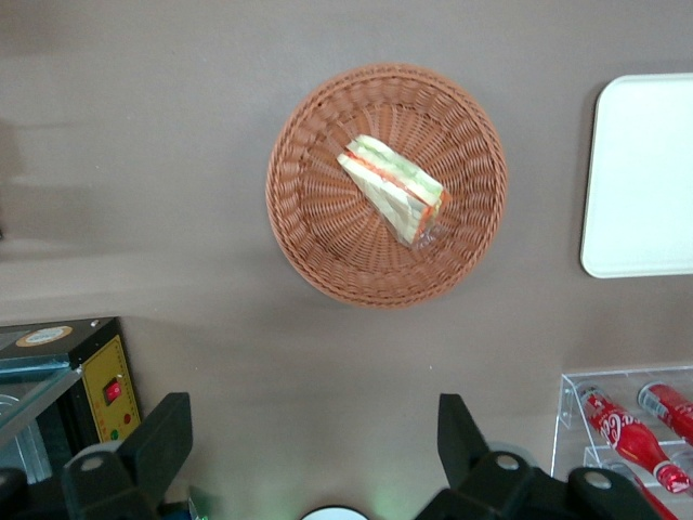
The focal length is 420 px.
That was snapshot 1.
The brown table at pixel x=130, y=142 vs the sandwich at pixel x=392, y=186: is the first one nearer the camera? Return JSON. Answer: {"value": false}
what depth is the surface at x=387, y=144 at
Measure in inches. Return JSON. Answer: {"value_in": 21.0}
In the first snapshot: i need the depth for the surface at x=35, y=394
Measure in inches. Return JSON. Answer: {"value_in": 17.1}
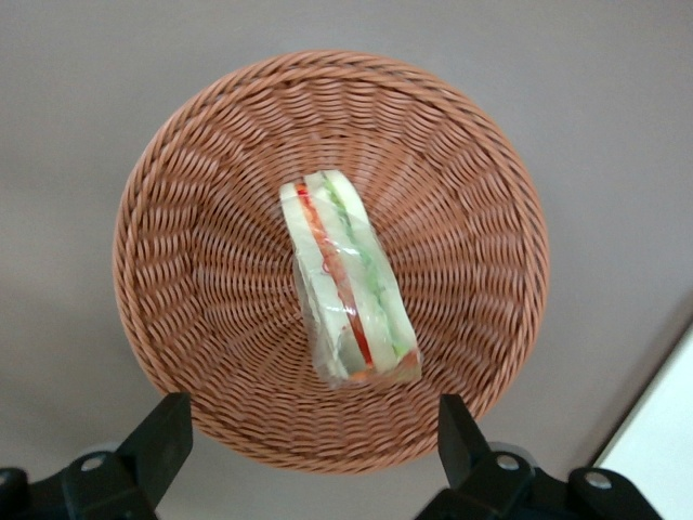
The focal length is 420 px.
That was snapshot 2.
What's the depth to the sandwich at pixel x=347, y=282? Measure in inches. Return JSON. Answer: {"value_in": 9.3}
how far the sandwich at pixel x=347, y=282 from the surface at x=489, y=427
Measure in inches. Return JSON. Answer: {"value_in": 8.7}
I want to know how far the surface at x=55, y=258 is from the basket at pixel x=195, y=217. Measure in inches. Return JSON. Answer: {"value_in": 5.1}
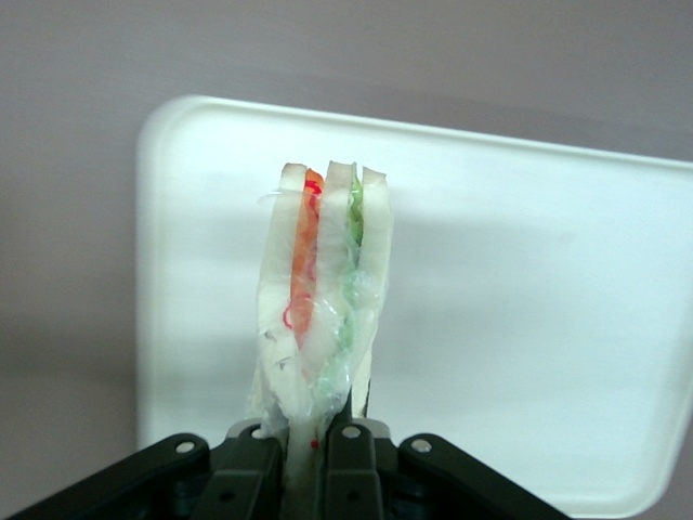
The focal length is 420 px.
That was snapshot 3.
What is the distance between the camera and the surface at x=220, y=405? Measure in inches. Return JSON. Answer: {"value_in": 10.8}
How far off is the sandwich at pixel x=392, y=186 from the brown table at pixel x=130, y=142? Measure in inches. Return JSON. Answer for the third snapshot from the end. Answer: {"value_in": 13.6}
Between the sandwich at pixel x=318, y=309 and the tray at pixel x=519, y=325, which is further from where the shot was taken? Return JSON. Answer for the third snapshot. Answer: {"value": "tray"}
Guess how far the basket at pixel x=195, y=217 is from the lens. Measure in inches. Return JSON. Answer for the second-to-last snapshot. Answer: {"value_in": 12.4}
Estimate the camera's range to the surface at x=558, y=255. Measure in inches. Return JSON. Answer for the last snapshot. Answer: {"value_in": 10.9}
